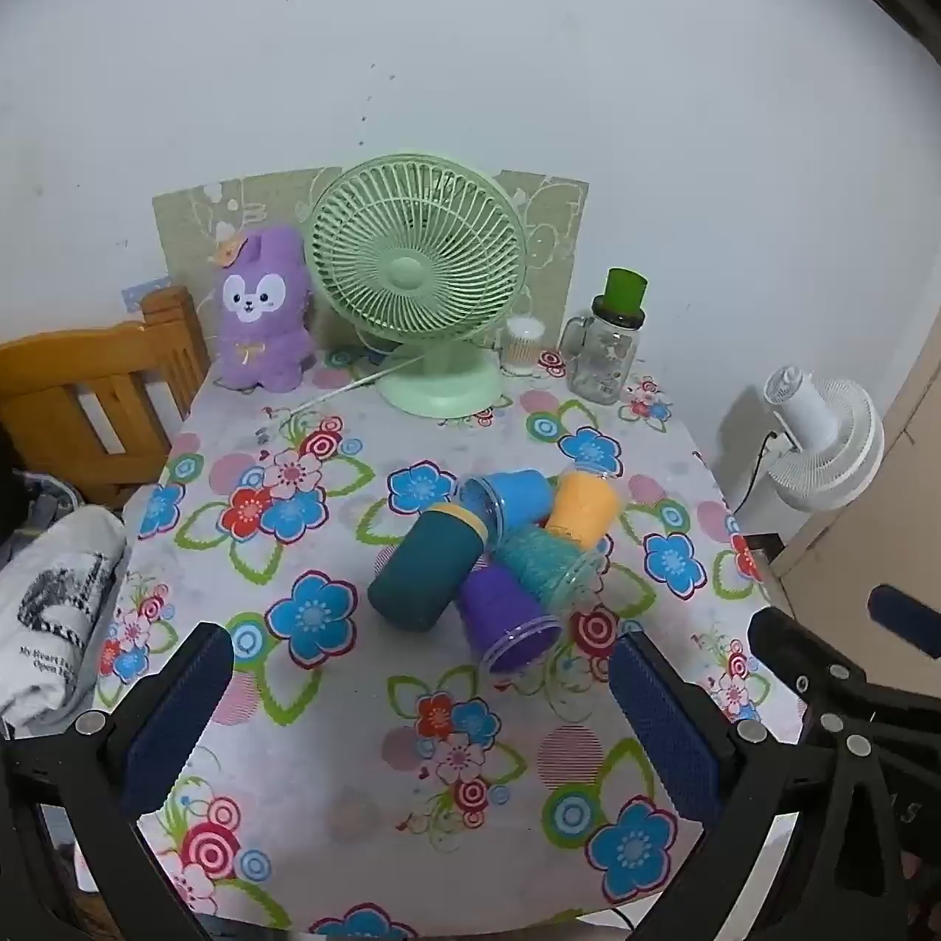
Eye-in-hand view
gripper opening for the purple cup near (509, 629): 6.3 cm.
the purple cup near (509, 629) → the green desk fan near (414, 244) length: 33.3 cm.
farther target (the purple cup near (509, 629), the purple plush toy near (263, 280)): The purple plush toy.
